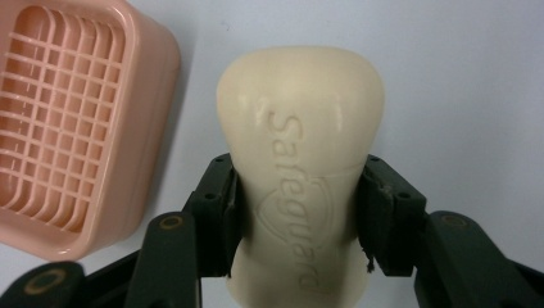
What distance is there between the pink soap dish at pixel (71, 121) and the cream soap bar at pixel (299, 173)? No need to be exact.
Looks like 123 mm.
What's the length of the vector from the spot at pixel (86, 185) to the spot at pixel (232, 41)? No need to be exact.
Roughly 102 mm in a straight line.
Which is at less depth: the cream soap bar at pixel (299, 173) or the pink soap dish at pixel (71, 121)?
The cream soap bar, by the look of it.
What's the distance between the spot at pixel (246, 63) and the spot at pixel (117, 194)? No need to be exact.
Approximately 89 mm.
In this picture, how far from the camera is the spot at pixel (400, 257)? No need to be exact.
The spot at pixel (400, 257) sits about 74 mm away.
